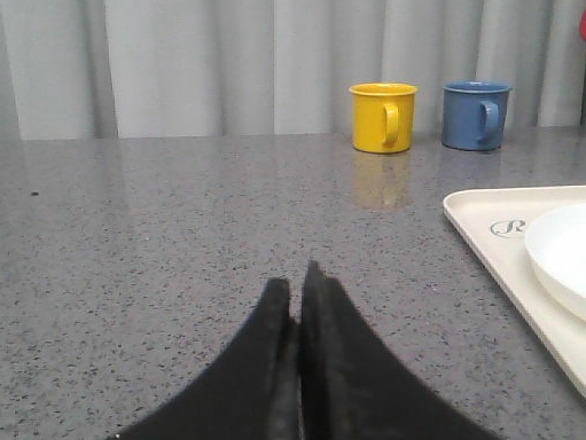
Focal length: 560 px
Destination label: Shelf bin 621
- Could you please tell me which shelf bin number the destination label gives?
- The destination label gives shelf bin 621.
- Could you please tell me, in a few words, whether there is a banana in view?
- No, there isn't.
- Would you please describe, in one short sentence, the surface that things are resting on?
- The things are resting on a grey, speckled surface.
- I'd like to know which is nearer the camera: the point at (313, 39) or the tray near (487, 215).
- The tray near (487, 215).
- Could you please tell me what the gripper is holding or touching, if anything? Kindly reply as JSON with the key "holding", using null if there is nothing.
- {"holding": null}
